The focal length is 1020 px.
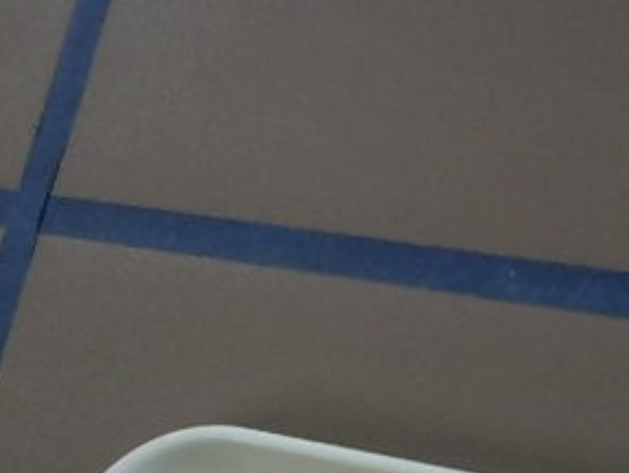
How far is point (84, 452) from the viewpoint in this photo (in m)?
0.230

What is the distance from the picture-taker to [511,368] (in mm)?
206

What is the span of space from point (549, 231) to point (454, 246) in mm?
20

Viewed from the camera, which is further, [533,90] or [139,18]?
[139,18]

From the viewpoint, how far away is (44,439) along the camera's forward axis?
23.4 centimetres

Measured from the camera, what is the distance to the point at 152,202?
0.809 ft

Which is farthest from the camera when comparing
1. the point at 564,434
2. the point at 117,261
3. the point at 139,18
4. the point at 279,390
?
the point at 139,18

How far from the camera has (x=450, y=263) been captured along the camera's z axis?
0.218 meters

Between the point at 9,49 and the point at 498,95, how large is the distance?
13.0cm

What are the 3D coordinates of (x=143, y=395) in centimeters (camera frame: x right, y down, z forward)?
(-3.8, 3.6, 23.0)

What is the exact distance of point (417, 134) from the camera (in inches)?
9.08

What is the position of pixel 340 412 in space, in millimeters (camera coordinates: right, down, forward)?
(6, 37, 214)

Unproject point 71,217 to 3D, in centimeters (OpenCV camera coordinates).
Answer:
(-5.8, -0.4, 25.2)

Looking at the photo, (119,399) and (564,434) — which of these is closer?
(564,434)

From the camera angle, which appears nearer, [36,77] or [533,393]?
[533,393]

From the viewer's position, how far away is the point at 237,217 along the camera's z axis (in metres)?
0.238

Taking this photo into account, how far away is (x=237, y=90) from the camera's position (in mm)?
250

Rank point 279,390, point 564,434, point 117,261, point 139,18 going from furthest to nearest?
point 139,18, point 117,261, point 279,390, point 564,434

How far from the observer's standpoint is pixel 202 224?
0.788ft

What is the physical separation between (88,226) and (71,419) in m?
0.047

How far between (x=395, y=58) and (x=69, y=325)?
0.098 m

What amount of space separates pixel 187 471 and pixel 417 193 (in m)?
0.078
